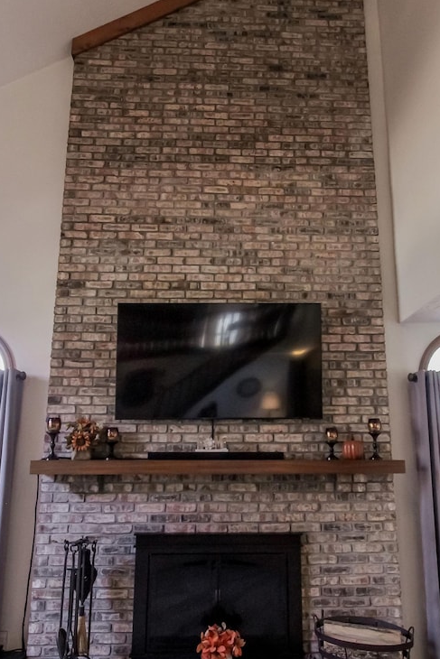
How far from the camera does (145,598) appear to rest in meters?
3.13

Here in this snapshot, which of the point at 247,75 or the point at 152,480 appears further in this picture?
the point at 247,75

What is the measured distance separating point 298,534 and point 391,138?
3.11 m

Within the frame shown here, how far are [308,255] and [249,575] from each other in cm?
229

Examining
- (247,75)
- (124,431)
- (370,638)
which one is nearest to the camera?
(370,638)

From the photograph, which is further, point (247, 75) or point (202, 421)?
point (247, 75)

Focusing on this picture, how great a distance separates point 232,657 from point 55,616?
1138 mm

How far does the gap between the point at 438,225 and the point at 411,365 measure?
3.47ft

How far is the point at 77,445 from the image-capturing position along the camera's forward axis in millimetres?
3196

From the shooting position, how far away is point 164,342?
11.5 feet

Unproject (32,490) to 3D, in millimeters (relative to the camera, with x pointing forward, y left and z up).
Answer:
(3387, 1282, -1108)

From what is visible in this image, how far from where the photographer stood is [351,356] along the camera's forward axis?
364cm

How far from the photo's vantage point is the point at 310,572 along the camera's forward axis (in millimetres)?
3252

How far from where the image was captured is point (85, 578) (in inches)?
116

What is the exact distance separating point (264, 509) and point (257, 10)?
13.3ft

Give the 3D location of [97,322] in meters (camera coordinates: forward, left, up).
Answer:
(3.61, 0.89, 0.05)

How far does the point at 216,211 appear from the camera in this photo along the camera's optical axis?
384 centimetres

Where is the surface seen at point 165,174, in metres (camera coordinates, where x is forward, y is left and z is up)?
(3.90, 0.42, 1.20)

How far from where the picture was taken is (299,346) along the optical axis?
11.6 ft

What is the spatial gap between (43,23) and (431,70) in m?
2.85

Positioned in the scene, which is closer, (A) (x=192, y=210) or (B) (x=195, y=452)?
(B) (x=195, y=452)

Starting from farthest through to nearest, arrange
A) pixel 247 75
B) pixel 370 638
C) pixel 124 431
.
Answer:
pixel 247 75, pixel 124 431, pixel 370 638

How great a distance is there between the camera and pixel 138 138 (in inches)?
156
